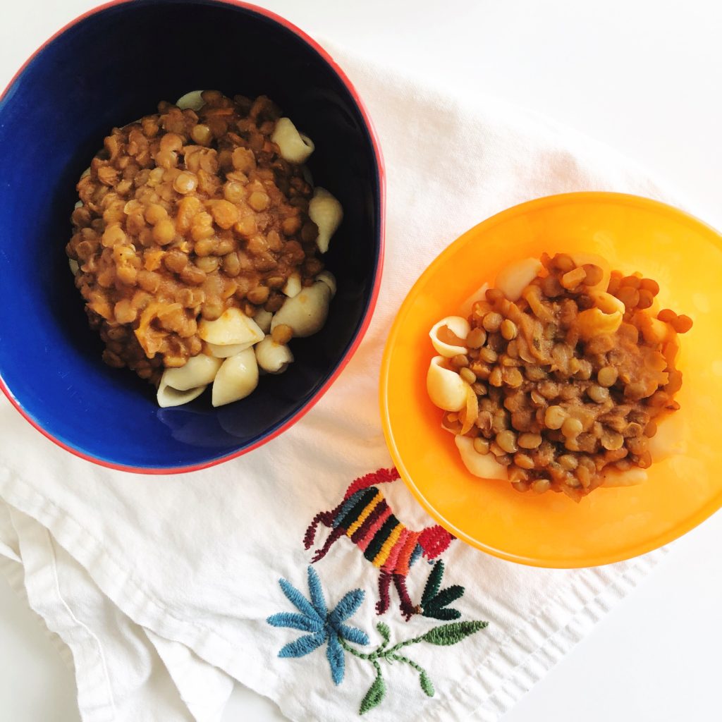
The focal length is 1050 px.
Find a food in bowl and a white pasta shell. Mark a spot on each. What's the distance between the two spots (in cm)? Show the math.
Food in bowl: at (203, 246), depth ≈ 39.1 cm
White pasta shell: at (325, 216), depth ≈ 41.1 cm
Gap across the image ≈ 4.7 cm
Depth gap = 41.1 − 39.1 = 2.0 cm
Total distance = √(gap across the image² + depth gap²) = √(4.7² + 2.0²) = 5.1 cm
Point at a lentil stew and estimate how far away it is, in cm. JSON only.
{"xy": [558, 374], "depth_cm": 41.8}
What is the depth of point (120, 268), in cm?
38.6
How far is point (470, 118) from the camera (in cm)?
44.6
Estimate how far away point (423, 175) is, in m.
0.452
